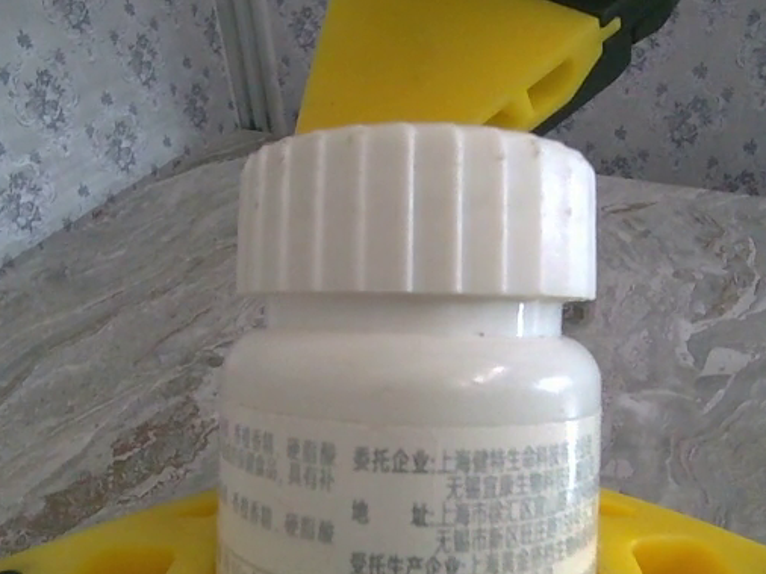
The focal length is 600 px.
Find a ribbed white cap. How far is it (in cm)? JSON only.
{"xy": [414, 217], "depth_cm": 5.1}
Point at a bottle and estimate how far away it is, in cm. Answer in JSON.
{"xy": [414, 489], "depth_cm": 4.9}
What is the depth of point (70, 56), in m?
0.50
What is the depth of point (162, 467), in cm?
30.2
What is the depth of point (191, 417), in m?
0.33
